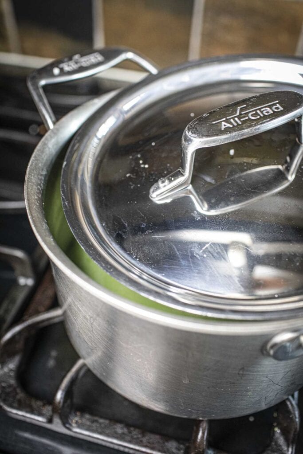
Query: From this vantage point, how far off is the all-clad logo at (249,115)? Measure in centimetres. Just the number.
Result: 45.1
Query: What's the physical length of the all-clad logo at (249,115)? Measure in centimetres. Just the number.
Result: 4.6
